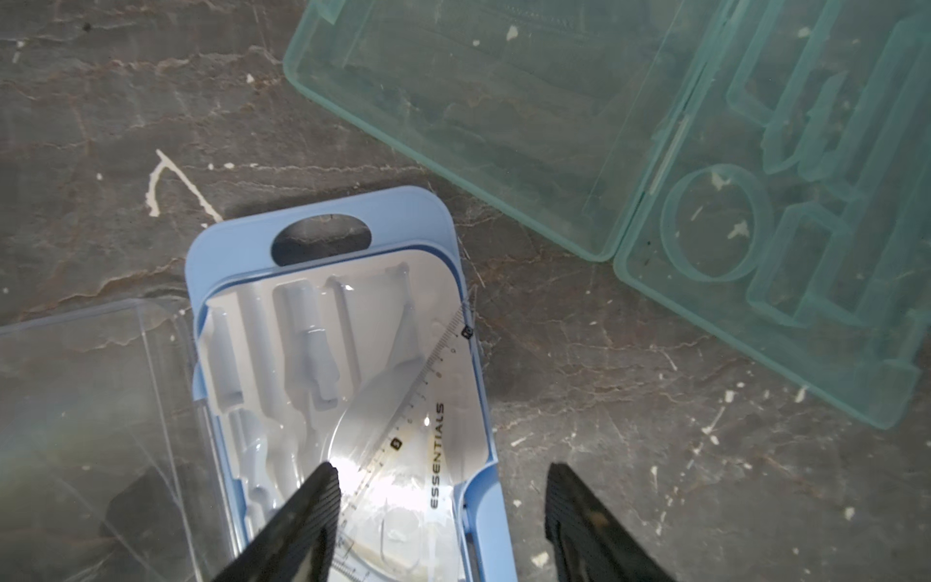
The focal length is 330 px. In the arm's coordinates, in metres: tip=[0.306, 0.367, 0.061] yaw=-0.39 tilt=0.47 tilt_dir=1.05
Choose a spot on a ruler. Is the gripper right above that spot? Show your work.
Ruler: pixel (399, 490)
Going straight down, the gripper lands at: (445, 436)
Error right in the image: about -0.017 m
Error up in the image: about -0.019 m
Image right, in the arm's axes = (cos(yaw), sin(yaw)) = (cos(-0.39), sin(-0.39)) = (0.925, -0.380)
Image up, in the arm's axes = (-sin(yaw), cos(yaw)) = (0.380, 0.925)
Move = error right * image right + error up * image up = -0.017 * (0.925, -0.380) + (-0.019) * (0.380, 0.925) = (-0.023, -0.011) m
Target = tip + move = (0.306, 0.367) + (-0.023, -0.011) = (0.283, 0.356) m
Length of the move = sqrt((-0.023)^2 + (-0.011)^2) = 0.025 m
Lined up (within 0.02 m)? 0.025 >= 0.02, so no
